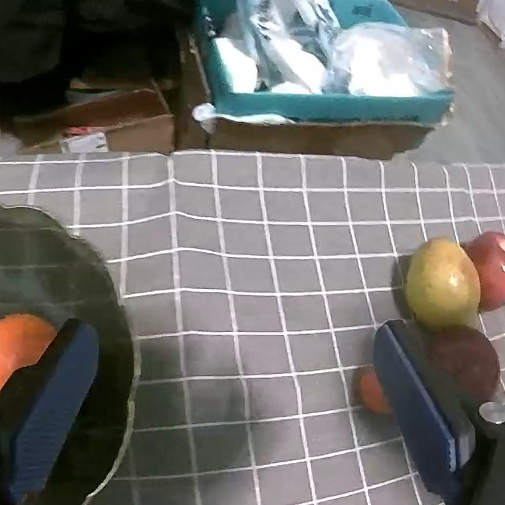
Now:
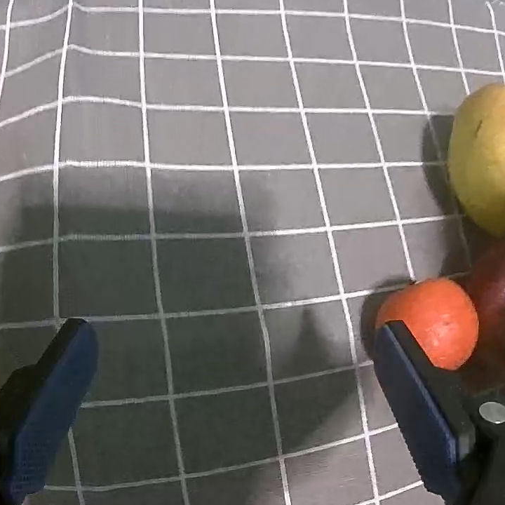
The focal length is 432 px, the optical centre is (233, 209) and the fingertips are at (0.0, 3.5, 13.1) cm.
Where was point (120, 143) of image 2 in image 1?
[212, 278]
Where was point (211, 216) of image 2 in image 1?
[266, 323]
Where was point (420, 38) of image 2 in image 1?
[394, 202]
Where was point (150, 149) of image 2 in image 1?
[230, 282]
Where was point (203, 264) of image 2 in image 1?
[263, 350]
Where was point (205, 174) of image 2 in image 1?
[261, 298]
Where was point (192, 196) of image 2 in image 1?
[254, 311]
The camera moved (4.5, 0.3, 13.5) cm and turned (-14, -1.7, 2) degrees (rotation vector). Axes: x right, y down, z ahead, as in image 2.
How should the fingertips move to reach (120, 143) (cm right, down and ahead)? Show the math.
Match in image 1: (212, 278)
Lens distortion: small
Without the rotation = (212, 278) rotated by (14, 1.7, -2) degrees = (226, 172)
Shift in x = 226 − 120 = 106 px
Pixels from centre = 226 − 233 = -7 px
Depth = (focal length × move right − pixels from centre × move ahead) ÷ shift = (432 × 4.5 − (-7) × 13.5) ÷ 106 = (1944 − (-94.5)) ÷ 106 = 2038.5 ÷ 106 = 19.2 cm
Right of the camera ≈ -5.2 cm
Down from the camera ≈ -3.0 cm
Offset = (right, down, depth) − fingertips = (-5.2, -3.0, 19.2) − (0.0, 3.5, 13.1) = (-5.2, -6.5, 6.1) cm
If I closed now, would that point be between the fingertips? no
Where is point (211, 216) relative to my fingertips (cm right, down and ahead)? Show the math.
Match in image 1: (266, 323)
Lens distortion: small
Without the rotation = (266, 323) rotated by (14, 1.7, -2) degrees = (280, 214)
Shift in x = 280 − 211 = 69 px
Pixels from centre = 280 − 233 = 47 px
Depth = (focal length × move right − pixels from centre × move ahead) ÷ shift = (432 × 4.5 − 47 × 13.5) ÷ 69 = (1944 − 634.5) ÷ 69 = 1309.5 ÷ 69 = 19.0 cm
Right of the camera = (x − centre x) × depth ÷ focal length = (211 − 233) × 19.0 ÷ 432 = -1.0 cm
Down from the camera = (y − centre y) × depth ÷ focal length = (216 − 209) × 19.0 ÷ 432 = 0.3 cm
Offset = (right, down, depth) − fingertips = (-1.0, 0.3, 19.0) − (0.0, 3.5, 13.1) = (-1.0, -3.2, 5.9) cm
If I closed now, would that point be between the fingertips? no
